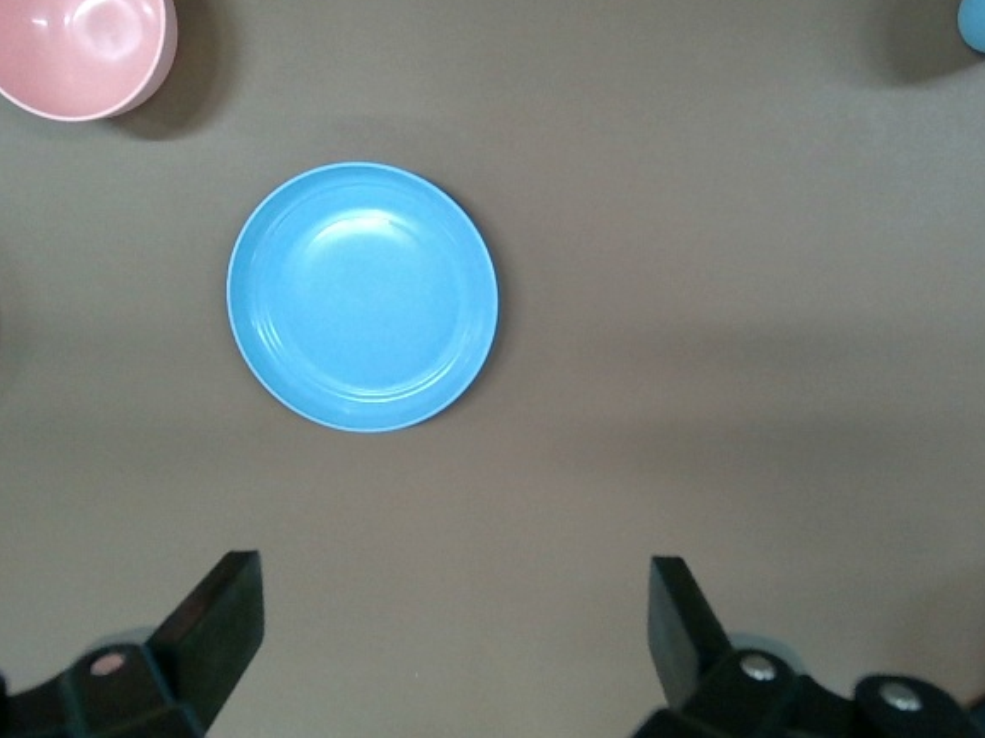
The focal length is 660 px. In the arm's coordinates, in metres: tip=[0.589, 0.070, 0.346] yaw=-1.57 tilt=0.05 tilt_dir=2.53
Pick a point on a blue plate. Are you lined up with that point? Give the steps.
Blue plate: at (362, 282)
Going straight down, the gripper lands at: (500, 337)
Offset right in the image ≈ -0.104 m
Offset up in the image ≈ 0.044 m
Image right, in the arm's axes = (cos(yaw), sin(yaw)) = (cos(-1.57), sin(-1.57)) = (0.001, -1.000)
Image up, in the arm's axes = (-sin(yaw), cos(yaw)) = (1.000, 0.001)
Move = offset right × image right + offset up × image up = -0.104 × (0.001, -1.000) + 0.044 × (1.000, 0.001) = (0.044, 0.104) m
Goal = tip + move = (0.589, 0.070) + (0.044, 0.104) = (0.633, 0.174) m
Distance to move = √(0.044² + 0.104²) = 0.113 m
Lined up (within 0.02 m)? 0.113 ≥ 0.02, so no
